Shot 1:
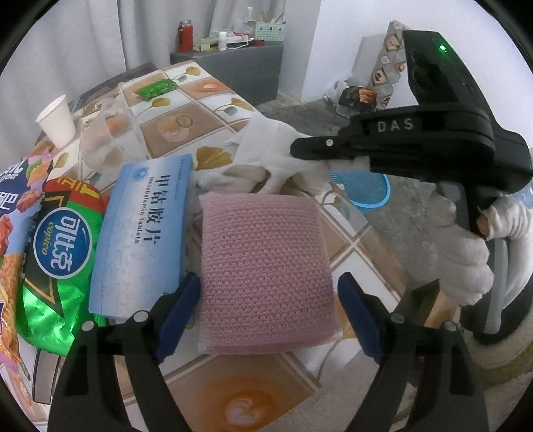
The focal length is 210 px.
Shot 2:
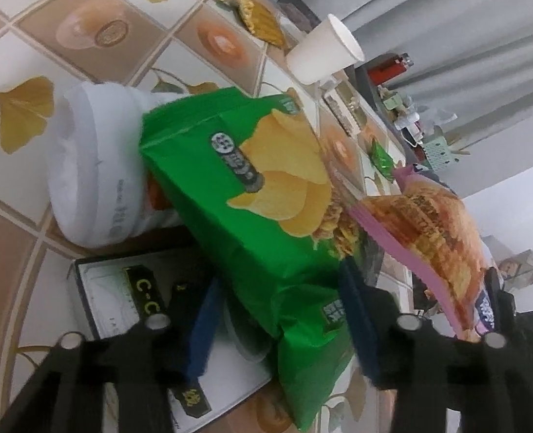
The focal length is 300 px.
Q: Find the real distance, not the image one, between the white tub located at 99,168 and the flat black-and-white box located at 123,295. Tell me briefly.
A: ~5.2 cm
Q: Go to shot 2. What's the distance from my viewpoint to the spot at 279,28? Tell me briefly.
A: Looks like 34.7 cm.
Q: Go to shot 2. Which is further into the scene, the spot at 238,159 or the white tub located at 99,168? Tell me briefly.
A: The spot at 238,159 sits farther back.
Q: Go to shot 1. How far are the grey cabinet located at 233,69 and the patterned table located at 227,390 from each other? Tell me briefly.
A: roughly 112.7 cm
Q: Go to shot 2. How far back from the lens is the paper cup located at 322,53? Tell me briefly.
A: Its depth is about 32.1 cm.
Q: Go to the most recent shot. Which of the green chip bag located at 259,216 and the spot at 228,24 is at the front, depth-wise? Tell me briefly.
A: Should be the green chip bag located at 259,216.
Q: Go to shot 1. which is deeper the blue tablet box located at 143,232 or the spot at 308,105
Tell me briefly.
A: The spot at 308,105, it's more distant.
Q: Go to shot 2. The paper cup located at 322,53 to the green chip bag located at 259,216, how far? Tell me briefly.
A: ~30.1 cm
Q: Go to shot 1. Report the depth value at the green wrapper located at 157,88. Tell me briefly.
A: About 26.4 cm from the camera.
